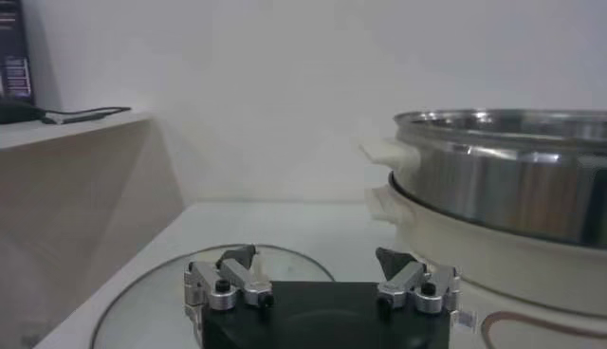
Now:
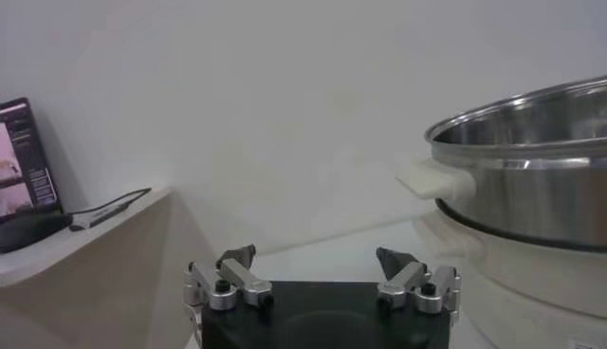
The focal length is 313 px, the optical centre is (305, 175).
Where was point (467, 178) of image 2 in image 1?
[414, 154]
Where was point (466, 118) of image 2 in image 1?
[434, 116]
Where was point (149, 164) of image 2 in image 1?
[134, 84]
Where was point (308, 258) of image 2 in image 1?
[266, 212]
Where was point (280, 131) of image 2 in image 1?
[270, 86]
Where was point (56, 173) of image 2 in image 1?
[35, 68]
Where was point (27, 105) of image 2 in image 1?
out of view
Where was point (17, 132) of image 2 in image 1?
[2, 13]
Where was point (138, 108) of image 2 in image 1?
[136, 25]
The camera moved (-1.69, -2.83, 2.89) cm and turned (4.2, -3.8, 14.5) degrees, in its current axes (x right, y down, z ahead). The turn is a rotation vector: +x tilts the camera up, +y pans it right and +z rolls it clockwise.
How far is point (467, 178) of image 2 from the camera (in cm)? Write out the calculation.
Match in image 1: (414, 154)
Lens distortion: small
Corrected for the turn = (414, 154) rotated by (-4.2, 3.8, -14.5) degrees = (431, 147)
Shift in x = 431 - 467 = -36 px
Pixels from centre = 431 - 305 = 126 px
Depth = (focal length * move right - pixels from centre * move ahead) / shift = (313 * (-1.69) - 126 * 2.89) / (-36) = (-528.97 - 364.14) / (-36) = -893.11 / (-36) = 24.8 cm
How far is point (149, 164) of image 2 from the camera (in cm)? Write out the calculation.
Match in image 1: (134, 84)
Lens distortion: small
Corrected for the turn = (134, 84) rotated by (-4.2, 3.8, -14.5) degrees = (148, 152)
Shift in y = 152 - 164 = -12 px
Pixels from centre = 152 - 175 = -23 px
Depth = (focal length * move down - pixels from centre * move ahead) / shift = (313 * (-2.83) - (-23) * 2.89) / (-12) = (-885.79 - (-66.47)) / (-12) = -819.32 / (-12) = 68.3 cm
